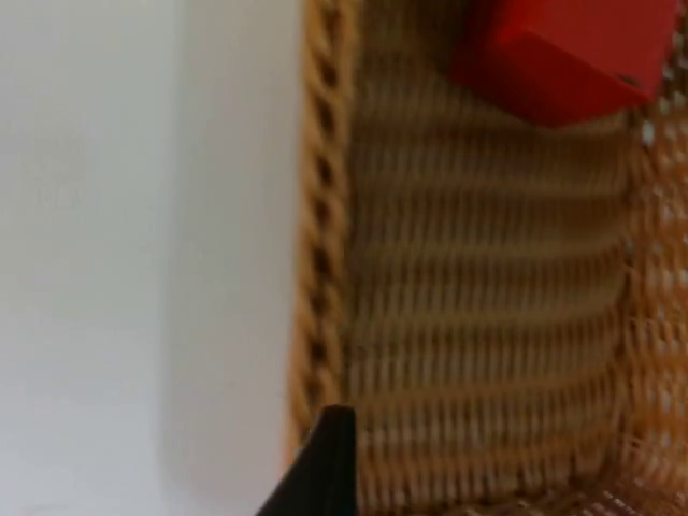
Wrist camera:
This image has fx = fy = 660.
**Question:** How far away from the viewer does point x=593, y=356 sit?
A: 26.6 cm B: 38.1 cm C: 18.5 cm
**Answer:** A

**Question:** Find the depth of the cube at x=564, y=55.
A: 106.6 cm B: 19.5 cm C: 34.3 cm D: 60.5 cm
**Answer:** B

**Question:** What is the depth value of point x=201, y=86?
A: 54.4 cm B: 35.0 cm C: 22.5 cm D: 14.5 cm
**Answer:** C

**Question:** Tell me if point x=478, y=385 is nearer to the camera than 10 cm.
A: No B: Yes
**Answer:** A

**Question:** what is distance between the cube at x=564, y=55 and point x=593, y=356
A: 12.5 cm B: 17.9 cm
**Answer:** A

**Question:** What depth does the camera see point x=81, y=392 at?
A: 59.9 cm B: 21.5 cm C: 30.2 cm D: 42.5 cm
**Answer:** B

**Question:** Camera-to-point x=86, y=427 range?
A: 36.9 cm B: 21.6 cm
**Answer:** B

